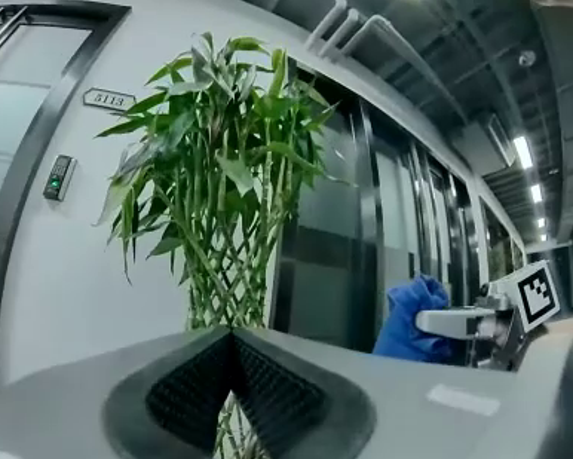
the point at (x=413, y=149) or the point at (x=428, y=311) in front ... point at (x=428, y=311)
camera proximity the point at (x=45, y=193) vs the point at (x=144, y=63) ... point at (x=45, y=193)
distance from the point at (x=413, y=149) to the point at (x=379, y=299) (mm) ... 1522
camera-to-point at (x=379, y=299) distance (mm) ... 1329
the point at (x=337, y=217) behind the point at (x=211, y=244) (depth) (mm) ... 920
